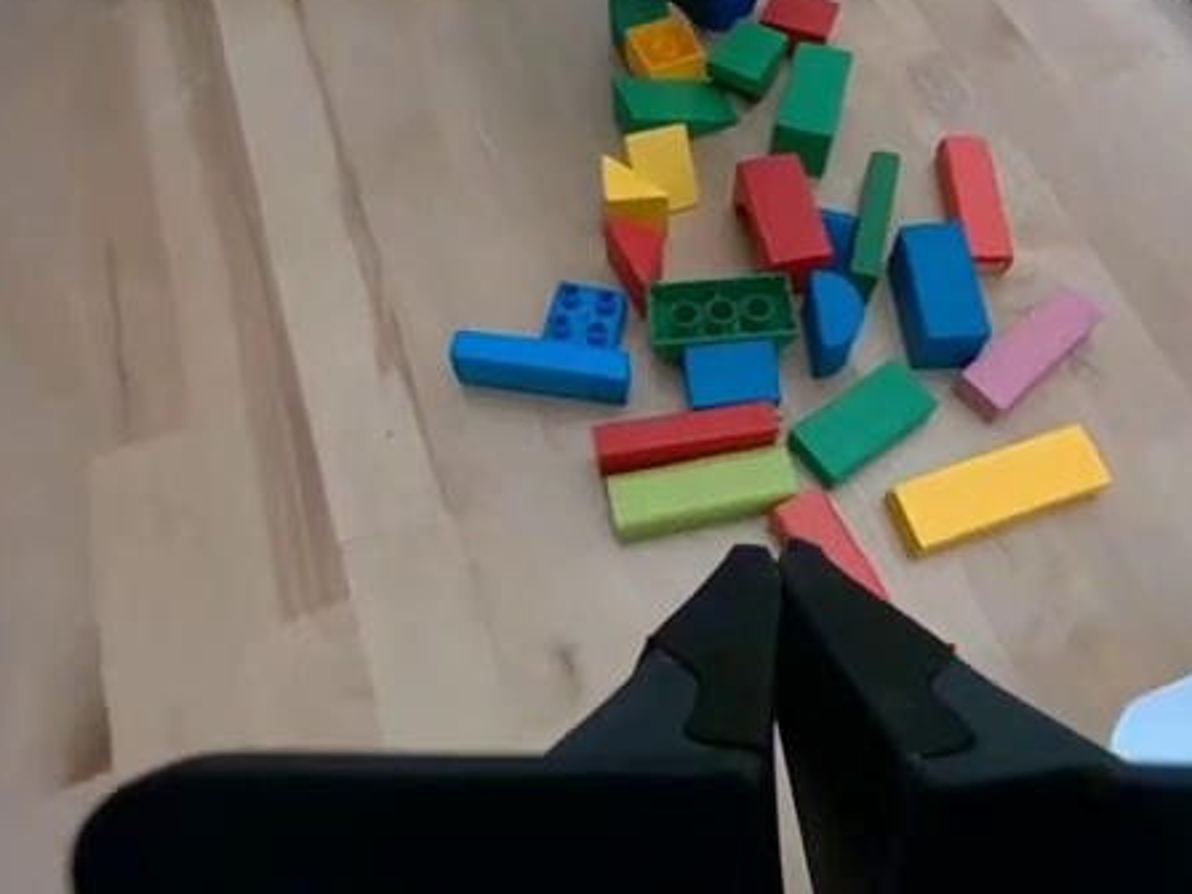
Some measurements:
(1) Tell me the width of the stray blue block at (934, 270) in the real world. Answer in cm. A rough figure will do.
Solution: 4 centimeters
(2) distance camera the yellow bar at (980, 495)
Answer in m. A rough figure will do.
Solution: 0.35 meters
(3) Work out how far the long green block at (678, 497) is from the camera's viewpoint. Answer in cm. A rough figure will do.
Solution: 35 centimeters
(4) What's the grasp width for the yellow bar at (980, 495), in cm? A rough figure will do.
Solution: 3 centimeters
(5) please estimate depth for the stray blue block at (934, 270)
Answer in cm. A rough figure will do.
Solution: 38 centimeters
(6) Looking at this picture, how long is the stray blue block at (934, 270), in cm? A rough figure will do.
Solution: 7 centimeters
